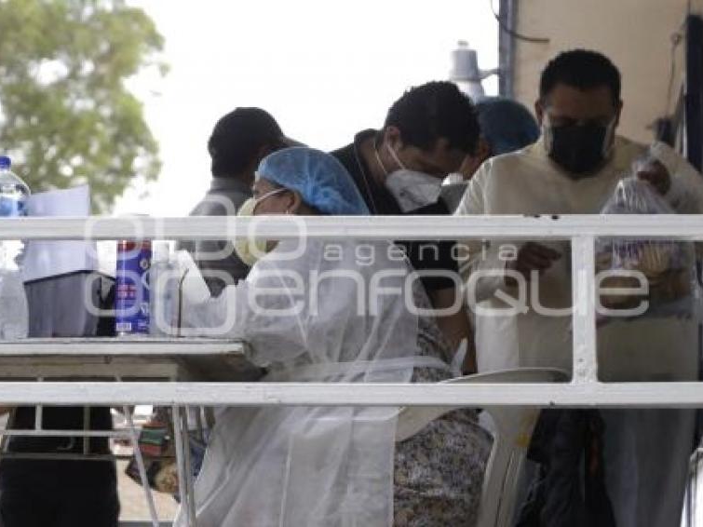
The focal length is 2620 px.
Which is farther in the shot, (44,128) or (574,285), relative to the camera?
(44,128)

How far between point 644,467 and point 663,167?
0.76 meters

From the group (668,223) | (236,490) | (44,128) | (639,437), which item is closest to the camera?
(668,223)

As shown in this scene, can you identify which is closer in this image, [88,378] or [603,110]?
[88,378]

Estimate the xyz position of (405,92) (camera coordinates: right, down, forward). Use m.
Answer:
(0.14, -0.43, 6.63)

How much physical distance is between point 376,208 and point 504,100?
1.70 metres

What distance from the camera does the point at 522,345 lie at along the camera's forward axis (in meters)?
6.61

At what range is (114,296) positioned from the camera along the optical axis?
5913 millimetres

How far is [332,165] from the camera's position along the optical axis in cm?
588

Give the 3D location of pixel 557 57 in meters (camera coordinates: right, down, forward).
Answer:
(0.54, -0.54, 6.86)

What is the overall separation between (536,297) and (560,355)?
0.16 metres

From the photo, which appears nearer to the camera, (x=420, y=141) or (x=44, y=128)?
(x=420, y=141)

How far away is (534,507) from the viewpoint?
20.4 ft

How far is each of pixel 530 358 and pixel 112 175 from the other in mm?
33815

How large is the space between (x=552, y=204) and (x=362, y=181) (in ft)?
1.68

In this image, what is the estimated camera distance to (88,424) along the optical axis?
21.2ft

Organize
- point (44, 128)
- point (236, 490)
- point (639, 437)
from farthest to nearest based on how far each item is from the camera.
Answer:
point (44, 128) → point (639, 437) → point (236, 490)

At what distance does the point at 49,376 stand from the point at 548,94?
1.81m

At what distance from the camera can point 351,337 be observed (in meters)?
5.67

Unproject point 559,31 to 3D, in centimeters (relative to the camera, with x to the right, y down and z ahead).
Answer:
(90, -101, 1139)

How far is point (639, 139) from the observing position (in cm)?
1438

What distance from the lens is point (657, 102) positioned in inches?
524

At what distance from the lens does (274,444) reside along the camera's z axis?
556 centimetres
